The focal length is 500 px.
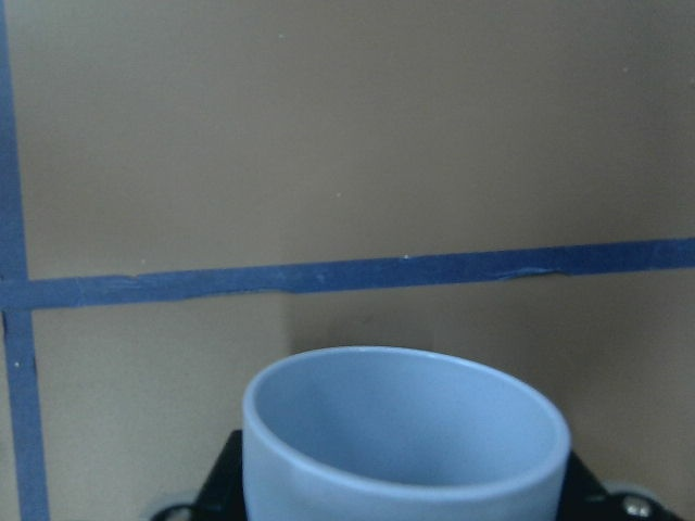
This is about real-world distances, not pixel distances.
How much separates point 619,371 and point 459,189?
0.080 m

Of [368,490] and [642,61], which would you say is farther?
[642,61]

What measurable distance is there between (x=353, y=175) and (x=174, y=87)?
0.064 meters

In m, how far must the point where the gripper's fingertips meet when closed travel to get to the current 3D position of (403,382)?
0.022

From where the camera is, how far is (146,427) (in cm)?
16.7

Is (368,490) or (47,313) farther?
(47,313)

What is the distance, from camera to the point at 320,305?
165mm

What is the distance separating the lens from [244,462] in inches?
4.79

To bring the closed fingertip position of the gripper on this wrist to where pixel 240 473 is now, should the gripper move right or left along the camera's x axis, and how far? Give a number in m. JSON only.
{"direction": "left", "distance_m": 0.038}

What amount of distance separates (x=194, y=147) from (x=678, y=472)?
7.60 inches

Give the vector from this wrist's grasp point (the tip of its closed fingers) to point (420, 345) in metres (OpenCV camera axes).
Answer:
(0.011, -0.030, 0.005)

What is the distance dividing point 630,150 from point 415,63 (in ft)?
0.247

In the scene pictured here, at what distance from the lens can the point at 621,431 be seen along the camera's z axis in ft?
0.548

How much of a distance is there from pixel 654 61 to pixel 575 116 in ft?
0.102

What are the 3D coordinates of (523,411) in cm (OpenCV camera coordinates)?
(5.1, 4.4, 14.8)

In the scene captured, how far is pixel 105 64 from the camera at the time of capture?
16.2cm

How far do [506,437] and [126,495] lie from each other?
0.125 meters

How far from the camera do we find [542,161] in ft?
0.536

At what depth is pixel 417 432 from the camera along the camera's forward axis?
0.152 metres

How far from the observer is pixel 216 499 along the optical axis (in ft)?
0.351

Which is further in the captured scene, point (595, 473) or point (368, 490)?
point (595, 473)

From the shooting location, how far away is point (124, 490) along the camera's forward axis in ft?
0.551

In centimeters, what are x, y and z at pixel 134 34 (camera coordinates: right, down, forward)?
(-6.9, -7.4, 16.2)

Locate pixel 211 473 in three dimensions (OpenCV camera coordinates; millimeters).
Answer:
(-32, 50, 119)
